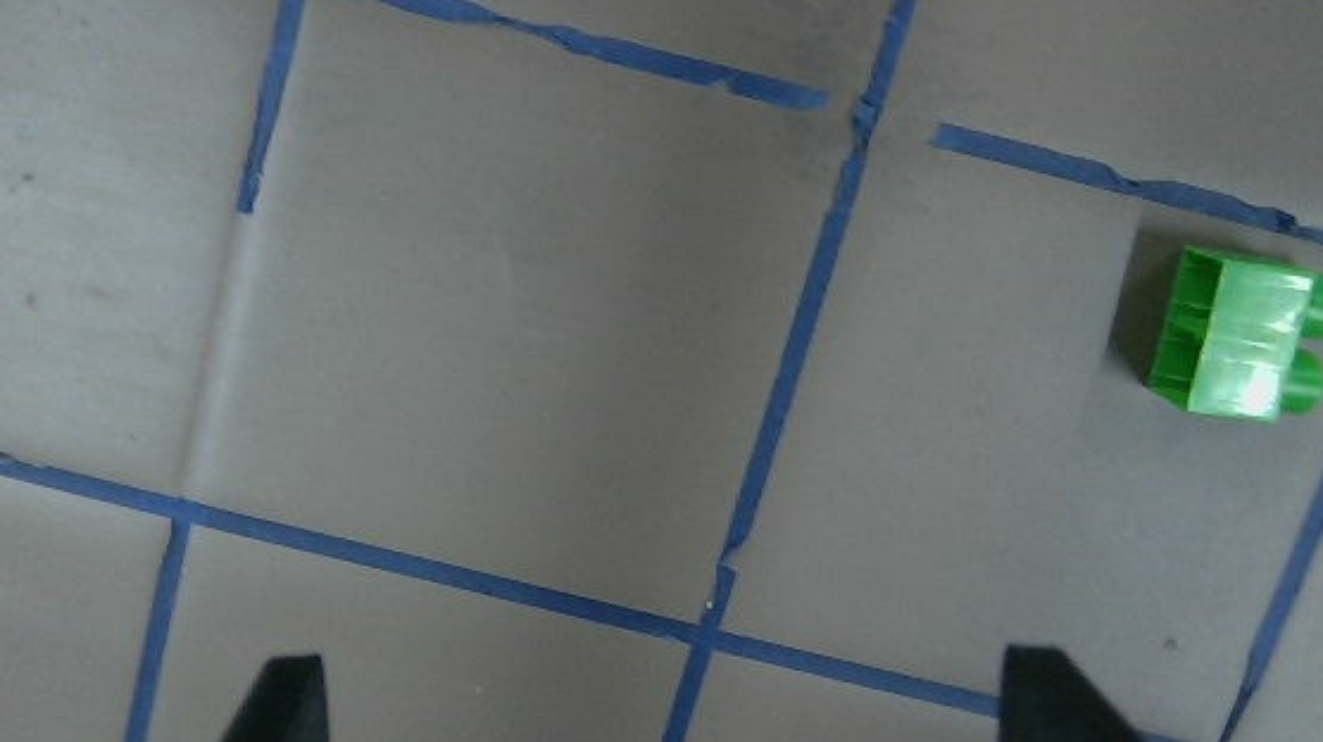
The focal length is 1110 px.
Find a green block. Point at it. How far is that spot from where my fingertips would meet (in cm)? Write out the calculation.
Where the fingertips would meet: at (657, 676), depth: about 16.0 cm
Green block: at (1229, 360), depth: about 43.7 cm
Forward = object depth - fingertip depth = 43.7 - 16.0 = 27.7 cm
Right of the fingertips: about 24.6 cm
Down from the fingertips: about -2.5 cm
Total distance = sqrt(forward^2 + right^2 + down^2) = sqrt(27.7^2 + 24.6^2 + (-2.5)^2) = 37.1 cm
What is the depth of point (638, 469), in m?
0.486
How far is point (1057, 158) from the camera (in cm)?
45.4
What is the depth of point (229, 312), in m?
0.477
